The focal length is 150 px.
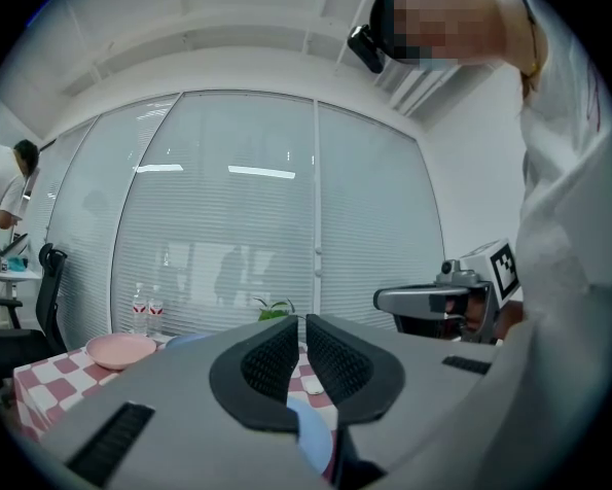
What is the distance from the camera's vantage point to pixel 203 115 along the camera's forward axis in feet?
2.337

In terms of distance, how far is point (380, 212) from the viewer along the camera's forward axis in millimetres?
889

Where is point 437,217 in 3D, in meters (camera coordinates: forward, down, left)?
(1.052, -0.222, -1.086)

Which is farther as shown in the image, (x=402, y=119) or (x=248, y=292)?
(x=402, y=119)

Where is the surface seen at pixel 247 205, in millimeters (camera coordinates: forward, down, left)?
(702, -191, 281)

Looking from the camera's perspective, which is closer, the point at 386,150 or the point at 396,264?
the point at 396,264

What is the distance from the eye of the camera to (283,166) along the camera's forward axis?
0.782 m

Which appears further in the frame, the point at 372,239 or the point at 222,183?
the point at 372,239

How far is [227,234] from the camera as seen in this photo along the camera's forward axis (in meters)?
0.662

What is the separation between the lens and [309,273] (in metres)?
0.726

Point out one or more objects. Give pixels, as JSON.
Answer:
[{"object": "pink plate", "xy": [121, 348]}]

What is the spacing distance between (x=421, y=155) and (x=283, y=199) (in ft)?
4.650

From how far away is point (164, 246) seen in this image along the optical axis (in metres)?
0.576

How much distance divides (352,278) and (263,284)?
0.439 meters

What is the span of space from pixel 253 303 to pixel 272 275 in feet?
0.498

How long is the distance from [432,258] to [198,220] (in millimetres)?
1489

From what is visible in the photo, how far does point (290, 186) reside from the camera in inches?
30.35

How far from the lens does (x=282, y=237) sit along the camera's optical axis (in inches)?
28.39
